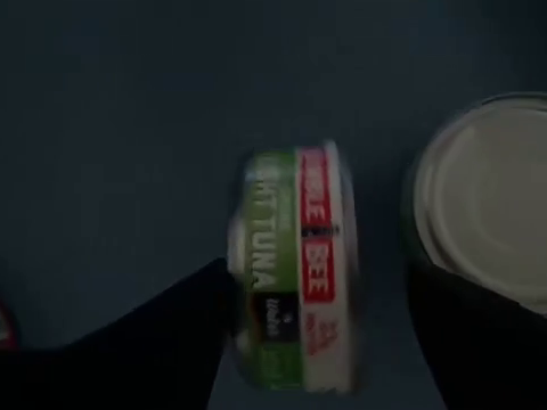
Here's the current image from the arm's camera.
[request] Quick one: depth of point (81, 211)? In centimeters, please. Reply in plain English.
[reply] The camera is 19.1 cm from point (81, 211).
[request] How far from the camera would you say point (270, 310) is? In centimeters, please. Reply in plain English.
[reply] Estimated at 8.7 cm.
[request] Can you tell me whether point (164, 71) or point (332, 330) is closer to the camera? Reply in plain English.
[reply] point (332, 330)
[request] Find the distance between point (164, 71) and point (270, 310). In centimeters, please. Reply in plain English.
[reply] It's about 15.4 cm.
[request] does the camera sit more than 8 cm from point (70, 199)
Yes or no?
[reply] Yes
